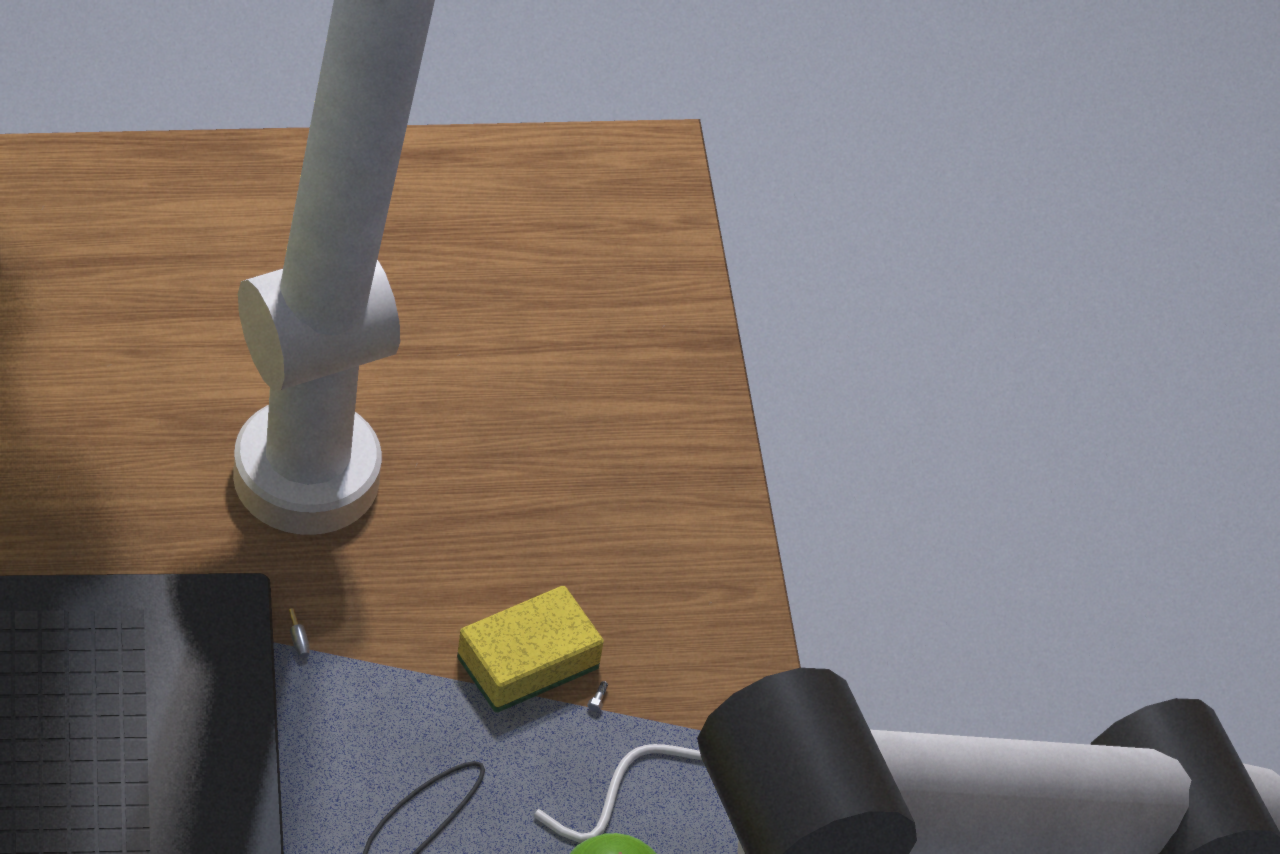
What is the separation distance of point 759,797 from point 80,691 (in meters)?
0.73

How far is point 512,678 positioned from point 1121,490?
114.7cm

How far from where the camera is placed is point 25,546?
317.1 cm

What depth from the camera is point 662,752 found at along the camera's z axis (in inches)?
122.53

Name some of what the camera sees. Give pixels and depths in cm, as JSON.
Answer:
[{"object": "plug", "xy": [299, 636], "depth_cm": 313.3}]

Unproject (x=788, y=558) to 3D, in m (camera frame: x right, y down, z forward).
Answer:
(0.137, 0.121, 4.009)

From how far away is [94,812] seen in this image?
3019 millimetres

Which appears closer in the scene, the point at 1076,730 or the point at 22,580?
the point at 22,580

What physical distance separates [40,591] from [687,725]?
477 mm

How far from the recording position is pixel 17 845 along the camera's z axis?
9.824 ft

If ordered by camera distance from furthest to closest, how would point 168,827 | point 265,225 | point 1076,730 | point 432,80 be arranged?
1. point 432,80
2. point 1076,730
3. point 265,225
4. point 168,827

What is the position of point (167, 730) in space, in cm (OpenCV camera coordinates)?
(-33.4, 21.4, 306.8)

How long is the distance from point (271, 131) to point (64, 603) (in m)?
0.50

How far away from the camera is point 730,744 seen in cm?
253.9

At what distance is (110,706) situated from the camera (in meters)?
3.08

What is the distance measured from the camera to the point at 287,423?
10.312 ft

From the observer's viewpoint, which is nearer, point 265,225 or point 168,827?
point 168,827

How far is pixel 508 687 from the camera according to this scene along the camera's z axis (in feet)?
10.18
